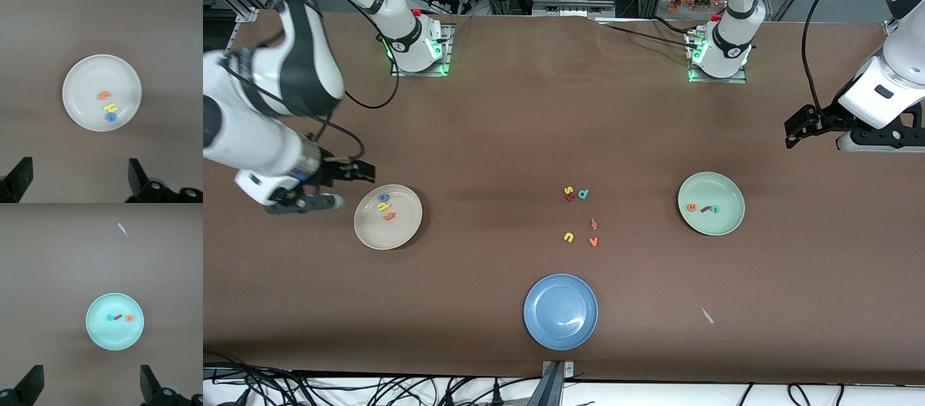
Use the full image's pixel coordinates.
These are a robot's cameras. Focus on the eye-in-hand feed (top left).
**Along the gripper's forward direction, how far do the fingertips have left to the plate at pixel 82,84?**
It's 10.6 inches.

